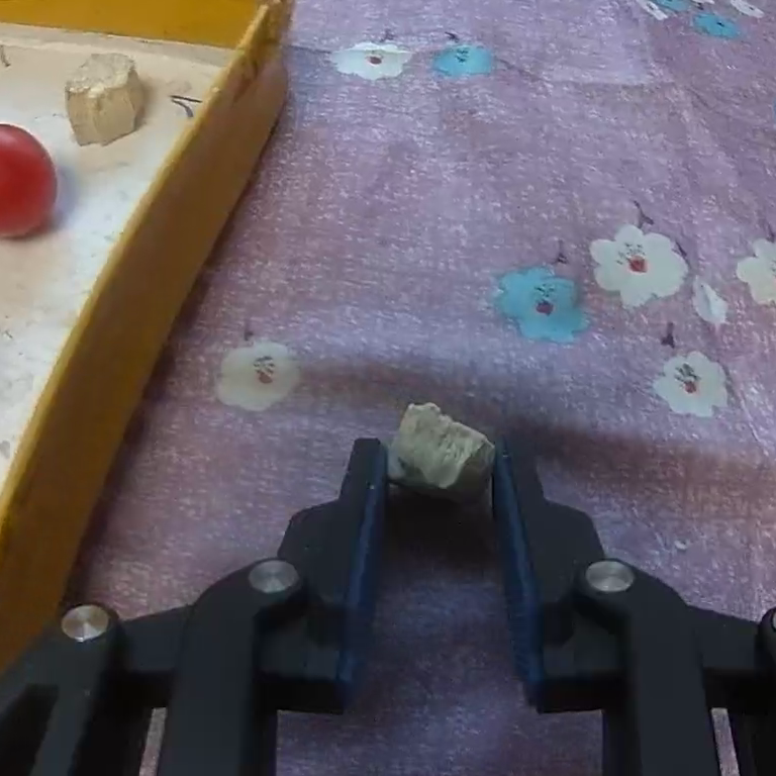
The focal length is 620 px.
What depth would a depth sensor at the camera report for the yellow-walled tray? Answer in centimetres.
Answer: 14.0
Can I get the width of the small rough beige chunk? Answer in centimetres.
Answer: 1.9
